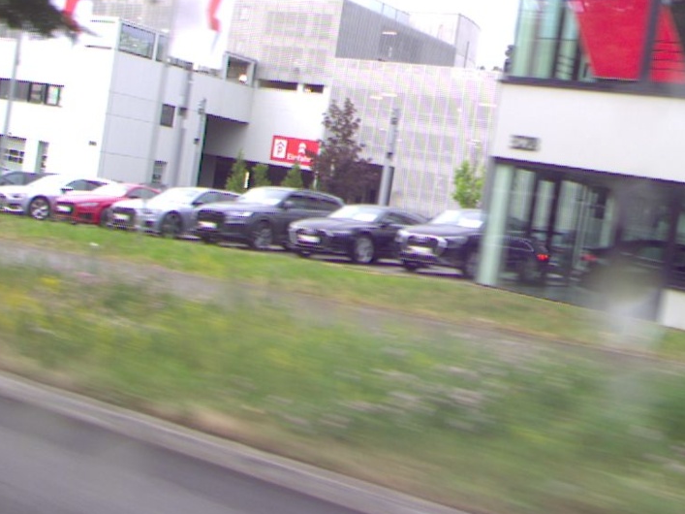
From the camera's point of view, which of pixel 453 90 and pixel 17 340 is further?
pixel 453 90

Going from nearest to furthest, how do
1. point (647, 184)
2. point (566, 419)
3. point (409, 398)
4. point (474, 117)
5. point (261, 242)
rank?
1. point (409, 398)
2. point (566, 419)
3. point (647, 184)
4. point (261, 242)
5. point (474, 117)

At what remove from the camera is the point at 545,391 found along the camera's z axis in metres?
6.72

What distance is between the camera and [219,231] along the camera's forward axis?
24.1 m

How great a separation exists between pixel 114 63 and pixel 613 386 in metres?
67.9

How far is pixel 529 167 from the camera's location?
18.3 meters

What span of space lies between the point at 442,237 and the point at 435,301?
5.64 m

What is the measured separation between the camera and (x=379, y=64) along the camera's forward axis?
2895 inches

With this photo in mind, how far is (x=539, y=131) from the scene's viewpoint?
1812cm

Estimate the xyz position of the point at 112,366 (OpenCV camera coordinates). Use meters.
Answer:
(-1.74, 0.81, 7.65)

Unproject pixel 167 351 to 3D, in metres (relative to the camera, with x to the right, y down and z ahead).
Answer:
(-1.40, 0.74, 8.02)

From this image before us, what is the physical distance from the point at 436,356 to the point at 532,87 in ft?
37.3

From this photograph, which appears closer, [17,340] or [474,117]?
[17,340]

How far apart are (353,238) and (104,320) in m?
14.0

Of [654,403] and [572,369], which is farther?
[572,369]

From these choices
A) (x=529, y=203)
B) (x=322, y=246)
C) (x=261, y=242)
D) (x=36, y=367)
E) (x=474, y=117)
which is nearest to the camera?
(x=36, y=367)

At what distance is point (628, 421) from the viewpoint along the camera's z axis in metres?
6.03

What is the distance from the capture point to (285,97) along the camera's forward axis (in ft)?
261

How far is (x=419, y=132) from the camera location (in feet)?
234

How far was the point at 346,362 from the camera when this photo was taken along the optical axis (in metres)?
7.60

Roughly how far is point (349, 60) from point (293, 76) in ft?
16.1

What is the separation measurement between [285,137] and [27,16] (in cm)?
6903

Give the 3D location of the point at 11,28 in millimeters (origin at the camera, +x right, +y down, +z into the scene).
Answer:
(-3588, -2416, 11030)
